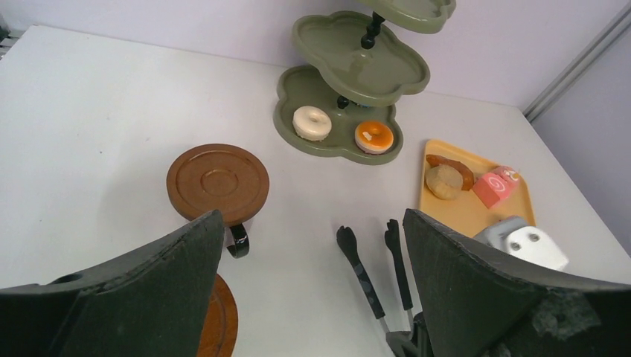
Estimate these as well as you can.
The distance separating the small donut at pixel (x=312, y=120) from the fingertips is forty-three centimetres.
